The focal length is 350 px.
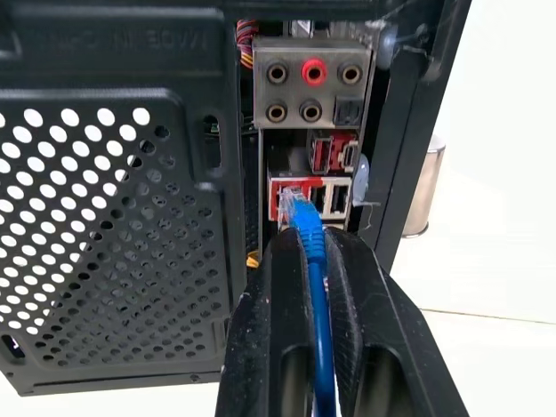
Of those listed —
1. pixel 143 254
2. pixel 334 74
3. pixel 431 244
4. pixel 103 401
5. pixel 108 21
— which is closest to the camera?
pixel 108 21

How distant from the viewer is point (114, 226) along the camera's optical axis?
133 millimetres

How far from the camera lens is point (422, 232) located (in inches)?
12.17

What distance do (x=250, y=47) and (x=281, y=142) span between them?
4.1cm

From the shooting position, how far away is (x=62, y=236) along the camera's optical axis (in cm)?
13.3

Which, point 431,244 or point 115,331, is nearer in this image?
point 115,331

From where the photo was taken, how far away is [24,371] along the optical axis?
0.581 feet

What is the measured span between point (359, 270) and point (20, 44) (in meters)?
0.106

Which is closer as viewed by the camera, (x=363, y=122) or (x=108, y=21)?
(x=108, y=21)

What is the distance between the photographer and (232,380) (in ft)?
0.184

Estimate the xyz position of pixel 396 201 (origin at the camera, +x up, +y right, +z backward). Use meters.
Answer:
(0.003, 0.048, -0.144)

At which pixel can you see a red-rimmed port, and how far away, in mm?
(275, 188), 136 mm

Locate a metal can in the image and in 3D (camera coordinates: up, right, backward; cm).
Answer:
[425,195], at (1.1, 12.2, -29.1)

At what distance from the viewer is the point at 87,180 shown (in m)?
0.121

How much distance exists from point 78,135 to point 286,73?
69 millimetres

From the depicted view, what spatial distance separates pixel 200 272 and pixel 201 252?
1.2cm

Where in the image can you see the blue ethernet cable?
[308,227]

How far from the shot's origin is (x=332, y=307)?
0.255 feet

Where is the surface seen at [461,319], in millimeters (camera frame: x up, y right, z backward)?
(-74, 122, -235)

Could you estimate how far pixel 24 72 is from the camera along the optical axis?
0.098m
